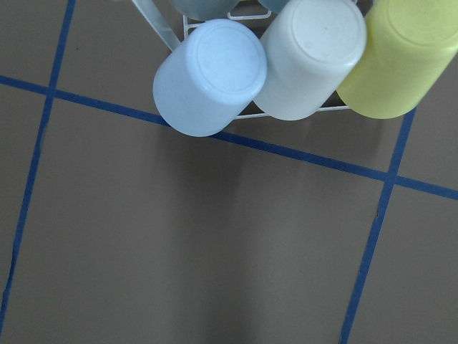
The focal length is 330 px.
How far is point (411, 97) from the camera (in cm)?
23.8
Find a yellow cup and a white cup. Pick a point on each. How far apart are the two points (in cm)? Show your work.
Yellow cup: pixel (401, 56), depth ≈ 20.4 cm
White cup: pixel (311, 56), depth ≈ 20.3 cm
Difference in the image plane ≈ 5.6 cm
Depth difference = 20.4 - 20.3 = 0.1 cm
Distance = √(difference in the image plane² + depth difference²) = √(5.6² + 0.1²) = 5.6 cm
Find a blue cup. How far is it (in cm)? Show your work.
Pixel: (211, 75)
Edge pixels: (178, 45), (242, 110)
Apparent size = √((242 - 178)² + (110 - 45)²) = 91 px
Actual size ≈ 6.0 cm
Distance from the camera = focal length × actual size / apparent size = 330 × 6.0 / 91 = 21.8 cm
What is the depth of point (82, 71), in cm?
38.8
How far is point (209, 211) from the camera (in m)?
0.38
